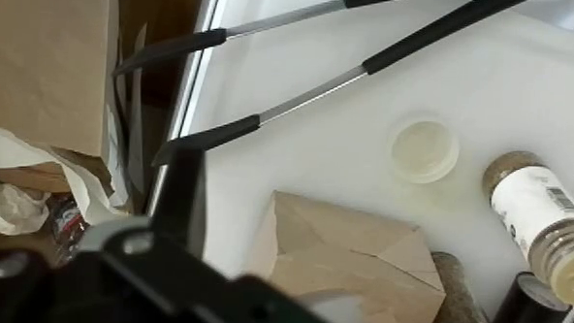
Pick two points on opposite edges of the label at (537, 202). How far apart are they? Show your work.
True size ≈ 4.1 cm
Endpoints: (505, 226), (561, 186)
Apparent size = √((561 − 505)² + (226 − 186)²) = 69 px
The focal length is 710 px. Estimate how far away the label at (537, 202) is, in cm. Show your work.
Distance = focal length × true size / apparent size = 710 × 4.1 / 69 = 42.2 cm
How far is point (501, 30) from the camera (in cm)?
44.4
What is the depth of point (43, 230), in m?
0.798
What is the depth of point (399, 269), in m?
0.448
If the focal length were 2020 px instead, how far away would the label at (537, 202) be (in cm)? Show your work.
Distance = focal length × true size / apparent size = 2020 × 4.1 / 69 = 120.0 cm
